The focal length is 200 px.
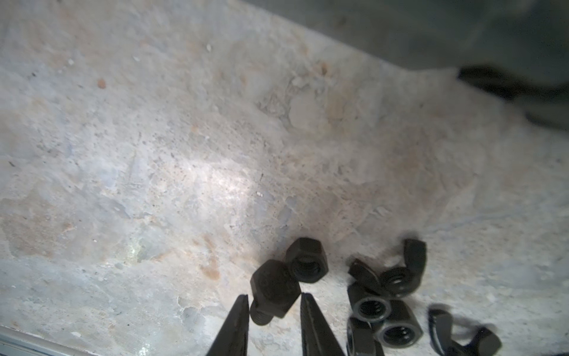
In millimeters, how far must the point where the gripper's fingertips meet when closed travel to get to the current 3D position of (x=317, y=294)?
33

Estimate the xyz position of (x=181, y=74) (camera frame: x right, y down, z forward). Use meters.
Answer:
(-0.037, -0.041, 0.078)

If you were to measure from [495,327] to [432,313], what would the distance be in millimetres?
37

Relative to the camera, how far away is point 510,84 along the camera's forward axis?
65 millimetres

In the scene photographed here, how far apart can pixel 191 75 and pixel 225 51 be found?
0.054 ft

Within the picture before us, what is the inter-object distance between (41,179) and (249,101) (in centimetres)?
12.2

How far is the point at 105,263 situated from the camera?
0.129 metres

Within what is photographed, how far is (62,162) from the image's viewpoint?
101mm

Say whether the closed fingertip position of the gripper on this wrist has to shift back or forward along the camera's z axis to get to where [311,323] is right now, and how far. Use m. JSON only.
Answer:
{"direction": "back", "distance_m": 0.023}

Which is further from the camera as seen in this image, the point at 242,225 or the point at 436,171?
the point at 242,225

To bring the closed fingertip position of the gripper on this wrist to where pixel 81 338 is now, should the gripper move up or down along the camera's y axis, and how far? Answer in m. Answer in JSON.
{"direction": "down", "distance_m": 0.072}

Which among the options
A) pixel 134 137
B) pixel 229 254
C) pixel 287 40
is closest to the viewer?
pixel 287 40

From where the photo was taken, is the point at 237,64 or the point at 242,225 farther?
the point at 242,225

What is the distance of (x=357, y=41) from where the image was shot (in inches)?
2.58

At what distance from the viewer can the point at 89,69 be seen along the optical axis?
8.1 centimetres

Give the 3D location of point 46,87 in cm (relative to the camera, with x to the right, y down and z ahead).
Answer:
(-10.0, -4.1, 8.7)

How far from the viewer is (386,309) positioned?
100mm

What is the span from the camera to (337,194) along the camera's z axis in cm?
9.0

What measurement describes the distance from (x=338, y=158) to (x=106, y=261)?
0.154 metres

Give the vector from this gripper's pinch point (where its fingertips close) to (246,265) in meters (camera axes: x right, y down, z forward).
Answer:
(-0.018, -0.009, 0.019)

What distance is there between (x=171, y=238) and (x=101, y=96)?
7.1cm

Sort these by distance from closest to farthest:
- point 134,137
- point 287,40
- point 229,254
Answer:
point 287,40 < point 134,137 < point 229,254

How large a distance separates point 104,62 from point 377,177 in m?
0.120

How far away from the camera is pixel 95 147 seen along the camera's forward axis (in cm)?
9.6

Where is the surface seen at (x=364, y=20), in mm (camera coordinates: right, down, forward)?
(28, -49, 62)

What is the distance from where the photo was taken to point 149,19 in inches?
2.82

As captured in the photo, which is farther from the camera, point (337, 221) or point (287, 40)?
point (337, 221)
